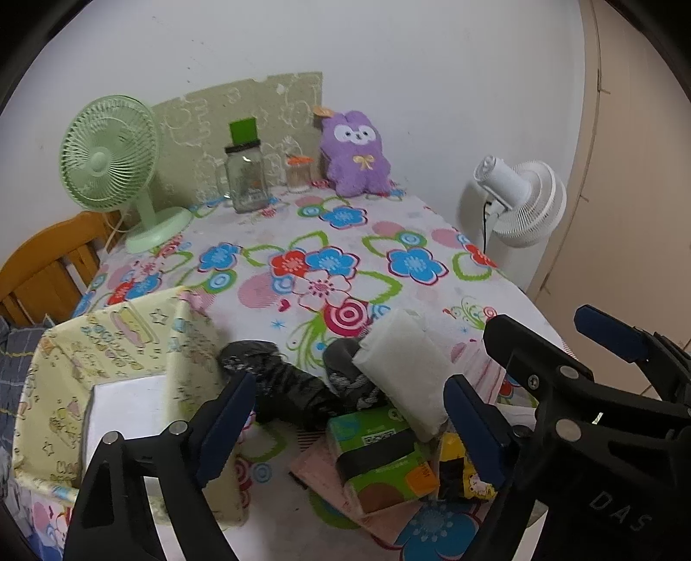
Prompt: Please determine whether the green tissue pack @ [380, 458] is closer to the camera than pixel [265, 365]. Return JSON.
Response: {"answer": true}

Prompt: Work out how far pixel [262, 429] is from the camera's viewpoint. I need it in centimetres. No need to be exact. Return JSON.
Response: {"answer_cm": 19}

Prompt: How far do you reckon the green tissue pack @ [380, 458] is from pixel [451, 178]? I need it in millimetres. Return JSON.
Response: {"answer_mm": 801}

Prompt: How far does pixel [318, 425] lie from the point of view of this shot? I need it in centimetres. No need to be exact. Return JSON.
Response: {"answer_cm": 17}

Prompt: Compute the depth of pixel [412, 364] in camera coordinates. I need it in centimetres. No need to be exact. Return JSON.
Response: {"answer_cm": 18}

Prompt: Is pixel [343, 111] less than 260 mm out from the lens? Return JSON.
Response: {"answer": false}

